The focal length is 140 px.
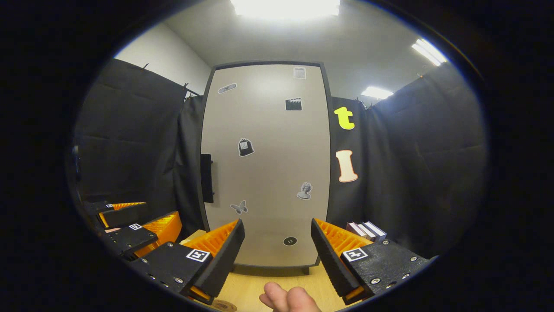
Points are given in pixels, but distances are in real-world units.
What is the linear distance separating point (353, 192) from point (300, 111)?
36.21 inches

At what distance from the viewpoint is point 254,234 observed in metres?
0.343

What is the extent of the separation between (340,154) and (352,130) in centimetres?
28.5

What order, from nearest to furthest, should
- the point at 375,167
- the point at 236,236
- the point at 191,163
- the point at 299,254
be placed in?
the point at 236,236
the point at 299,254
the point at 375,167
the point at 191,163

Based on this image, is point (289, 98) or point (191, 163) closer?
point (289, 98)

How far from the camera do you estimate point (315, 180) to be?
0.344m

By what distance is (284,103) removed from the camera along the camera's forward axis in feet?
1.141

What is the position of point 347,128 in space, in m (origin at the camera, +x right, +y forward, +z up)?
(0.660, 1.156, 0.335)

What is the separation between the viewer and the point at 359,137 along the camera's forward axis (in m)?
1.021

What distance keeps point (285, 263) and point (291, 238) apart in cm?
13.8

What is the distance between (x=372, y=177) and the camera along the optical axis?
81.3 cm

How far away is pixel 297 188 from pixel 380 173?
77.0cm

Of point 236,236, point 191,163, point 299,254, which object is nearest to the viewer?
point 236,236

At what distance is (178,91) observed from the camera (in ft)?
3.073

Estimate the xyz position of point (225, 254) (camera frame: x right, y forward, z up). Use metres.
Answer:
(-0.043, 0.081, -0.089)

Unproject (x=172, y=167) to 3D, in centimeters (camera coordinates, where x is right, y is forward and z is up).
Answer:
(-88.2, 89.9, -7.7)

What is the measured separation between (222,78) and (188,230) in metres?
1.293

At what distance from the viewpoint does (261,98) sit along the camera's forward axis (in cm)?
34.8

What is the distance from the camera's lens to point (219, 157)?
0.346 metres

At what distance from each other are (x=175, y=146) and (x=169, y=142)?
0.250 ft

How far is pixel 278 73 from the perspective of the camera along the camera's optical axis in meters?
0.350

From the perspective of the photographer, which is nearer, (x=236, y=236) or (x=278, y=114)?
(x=236, y=236)

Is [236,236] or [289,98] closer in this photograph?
[236,236]
